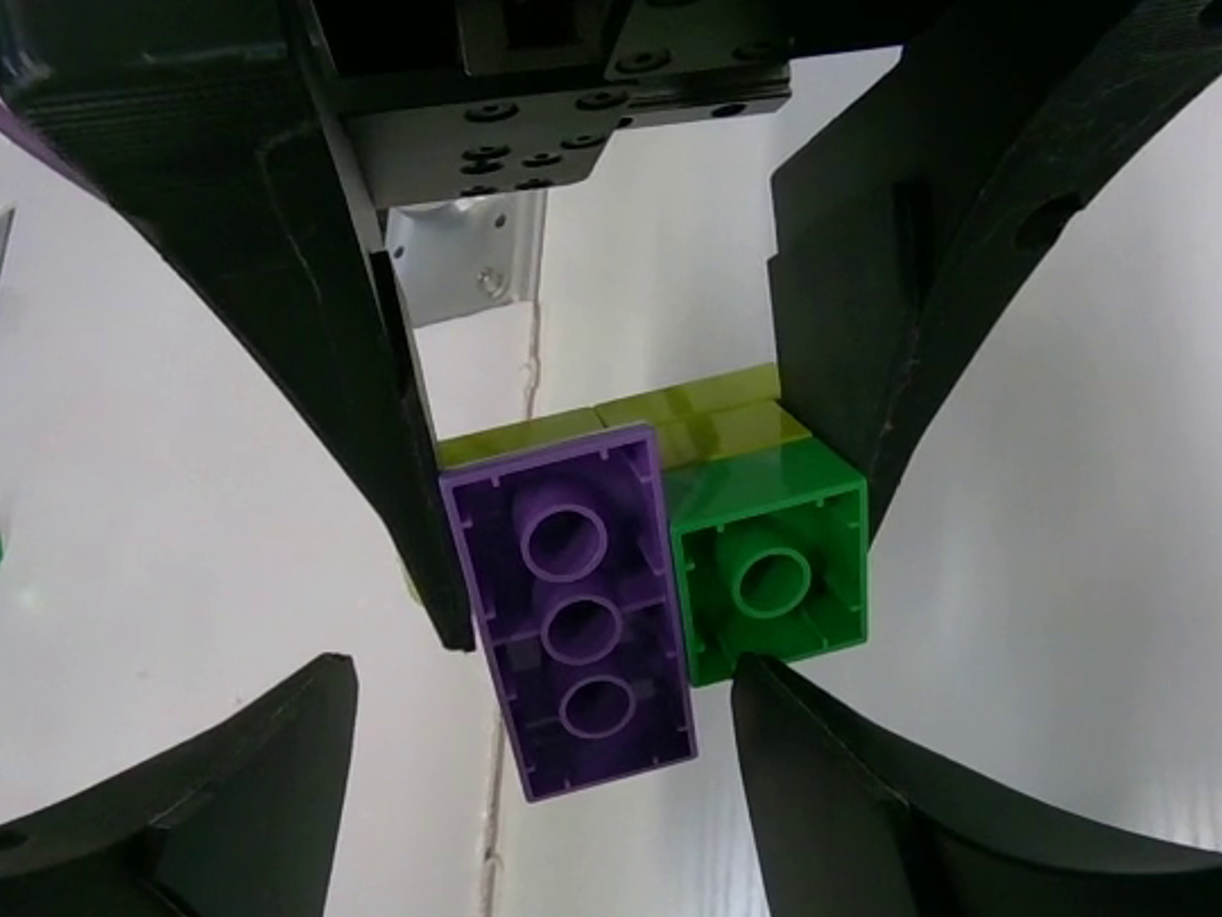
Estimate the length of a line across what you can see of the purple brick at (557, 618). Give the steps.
True size ≈ 3.1 cm
Endpoints: (483, 637), (674, 589)
Apparent size = sqrt((674 - 483)^2 + (637 - 589)^2) = 197 px
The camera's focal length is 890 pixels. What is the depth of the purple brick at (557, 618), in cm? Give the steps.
Distance from the camera = focal length * true size / apparent size = 890 * 3.1 / 197 = 14.0 cm
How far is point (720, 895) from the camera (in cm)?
28.3
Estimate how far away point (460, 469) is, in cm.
13.0
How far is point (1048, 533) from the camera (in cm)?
25.4
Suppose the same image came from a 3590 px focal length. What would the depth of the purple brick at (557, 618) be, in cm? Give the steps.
Distance from the camera = focal length * true size / apparent size = 3590 * 3.1 / 197 = 56.5 cm
